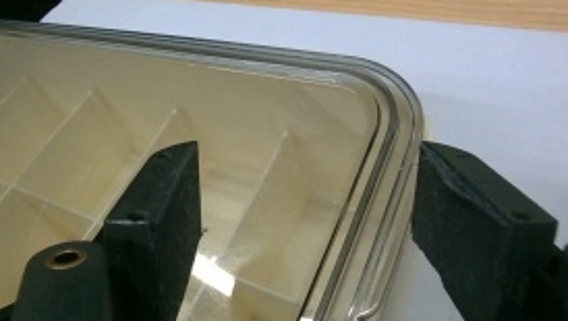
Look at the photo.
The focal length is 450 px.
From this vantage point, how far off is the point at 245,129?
19.3 cm
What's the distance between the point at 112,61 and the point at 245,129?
6.9 cm
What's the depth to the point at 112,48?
19.4 cm
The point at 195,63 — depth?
17.6 cm
